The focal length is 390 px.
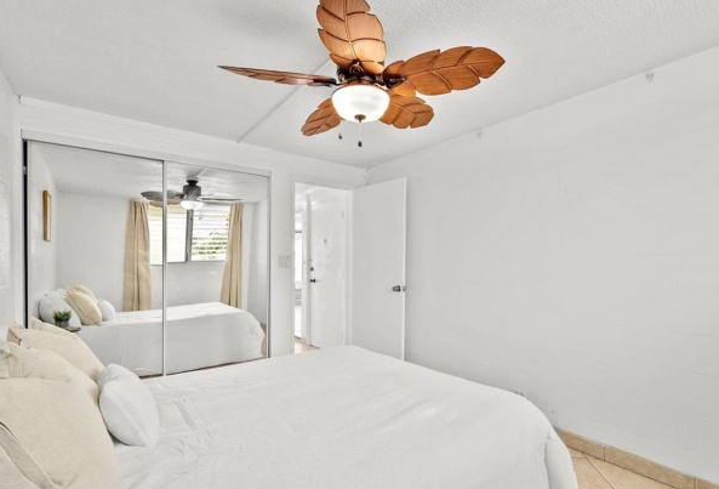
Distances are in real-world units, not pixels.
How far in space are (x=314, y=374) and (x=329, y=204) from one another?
3.32 metres

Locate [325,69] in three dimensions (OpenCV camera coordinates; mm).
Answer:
(-199, -1001, 2373)

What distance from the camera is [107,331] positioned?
309 centimetres

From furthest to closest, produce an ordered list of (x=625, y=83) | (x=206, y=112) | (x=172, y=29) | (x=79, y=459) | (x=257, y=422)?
(x=206, y=112) → (x=625, y=83) → (x=172, y=29) → (x=257, y=422) → (x=79, y=459)

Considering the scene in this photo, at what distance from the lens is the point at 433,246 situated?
3792 millimetres

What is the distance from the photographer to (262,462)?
121cm

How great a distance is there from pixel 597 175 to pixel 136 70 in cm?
299

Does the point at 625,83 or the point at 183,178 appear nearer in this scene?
the point at 625,83

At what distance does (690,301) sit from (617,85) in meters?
1.40

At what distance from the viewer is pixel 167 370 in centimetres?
335

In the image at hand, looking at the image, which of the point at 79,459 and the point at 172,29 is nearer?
the point at 79,459

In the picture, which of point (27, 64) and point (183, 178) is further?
point (183, 178)

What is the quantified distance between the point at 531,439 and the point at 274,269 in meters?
2.98

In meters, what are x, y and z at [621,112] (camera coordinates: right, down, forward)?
(1.65, -0.81, 2.53)

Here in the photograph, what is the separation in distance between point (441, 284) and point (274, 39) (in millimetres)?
2459

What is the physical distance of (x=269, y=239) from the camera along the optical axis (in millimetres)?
3987

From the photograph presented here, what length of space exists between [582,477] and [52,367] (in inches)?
108

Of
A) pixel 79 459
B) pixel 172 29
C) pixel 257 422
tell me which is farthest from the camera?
pixel 172 29

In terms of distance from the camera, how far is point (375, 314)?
428 cm

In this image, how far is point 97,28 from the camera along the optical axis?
2058 mm

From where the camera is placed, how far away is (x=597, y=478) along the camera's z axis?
2.21 m

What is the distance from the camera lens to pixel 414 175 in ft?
13.4

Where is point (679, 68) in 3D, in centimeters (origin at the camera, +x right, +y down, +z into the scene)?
(181, -98, 231)
